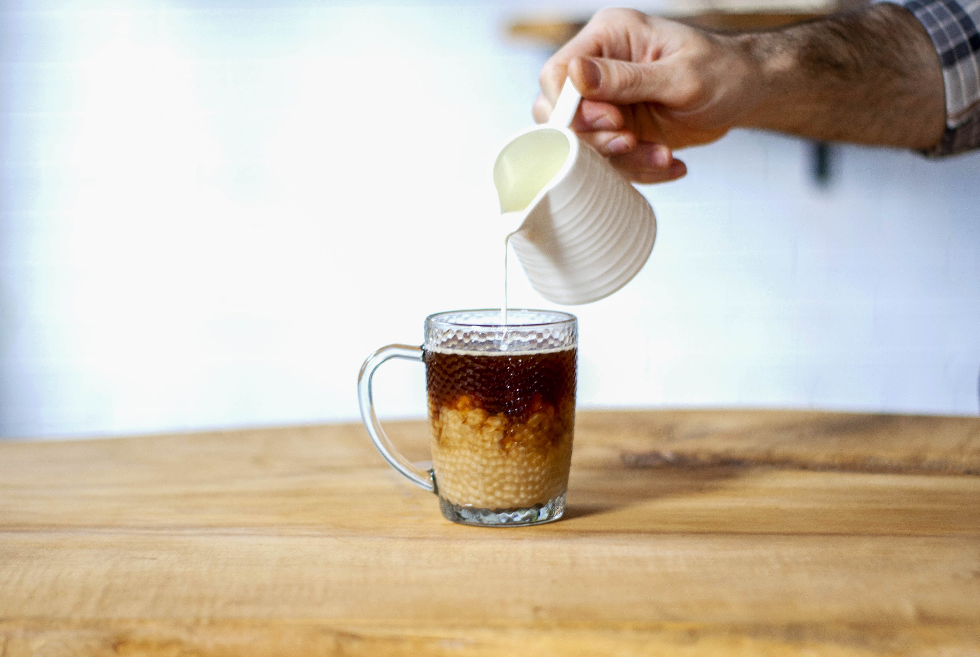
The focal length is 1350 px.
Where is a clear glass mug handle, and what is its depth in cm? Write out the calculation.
Position in the image: (373, 421)
Edge pixels: (375, 352), (420, 488)
Size in pixels = sqrt((420 - 375)^2 + (488 - 352)^2) = 143 px
True size ≈ 7.1 cm
Distance = focal length * true size / size in pixels = 1350 * 7.1 / 143 = 67.0 cm
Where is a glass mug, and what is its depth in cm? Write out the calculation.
Position in the image: (491, 412)
Edge pixels: (487, 310), (495, 524)
Size in pixels = sqrt((495 - 487)^2 + (524 - 310)^2) = 214 px
True size ≈ 10.2 cm
Distance = focal length * true size / size in pixels = 1350 * 10.2 / 214 = 64.3 cm
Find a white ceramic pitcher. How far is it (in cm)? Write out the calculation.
Position in the image: (571, 211)
Edge pixels: (534, 125), (607, 294)
Size in pixels = sqrt((607 - 534)^2 + (294 - 125)^2) = 184 px
True size ≈ 9.2 cm
Distance = focal length * true size / size in pixels = 1350 * 9.2 / 184 = 67.5 cm
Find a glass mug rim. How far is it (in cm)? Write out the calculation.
Position in the image: (498, 324)
Edge pixels: (425, 318), (576, 318)
Size in pixels = 576 - 425 = 151 px
True size ≈ 7.6 cm
Distance = focal length * true size / size in pixels = 1350 * 7.6 / 151 = 67.9 cm
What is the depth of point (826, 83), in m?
0.920
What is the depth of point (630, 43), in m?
0.835
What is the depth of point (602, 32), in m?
0.833
